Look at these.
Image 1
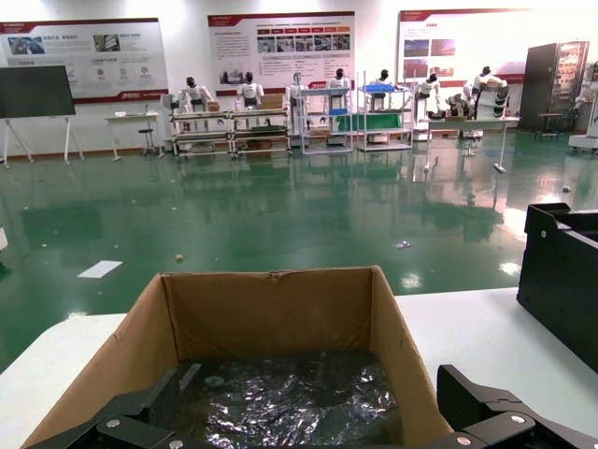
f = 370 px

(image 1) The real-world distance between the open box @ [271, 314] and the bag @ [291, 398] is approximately 0.09m.
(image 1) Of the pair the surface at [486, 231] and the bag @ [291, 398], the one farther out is the surface at [486, 231].
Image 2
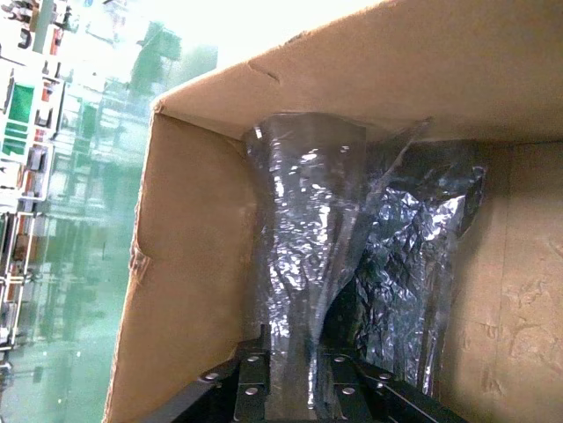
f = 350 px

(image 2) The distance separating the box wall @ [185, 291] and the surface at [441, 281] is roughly 0.18m.
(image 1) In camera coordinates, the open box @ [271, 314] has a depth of 0.41m.
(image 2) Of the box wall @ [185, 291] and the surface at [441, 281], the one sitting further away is the box wall @ [185, 291].
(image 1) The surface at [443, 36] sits 6.33m from the camera.
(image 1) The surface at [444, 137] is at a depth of 6.95m.
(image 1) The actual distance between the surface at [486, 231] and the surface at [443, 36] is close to 4.92m.
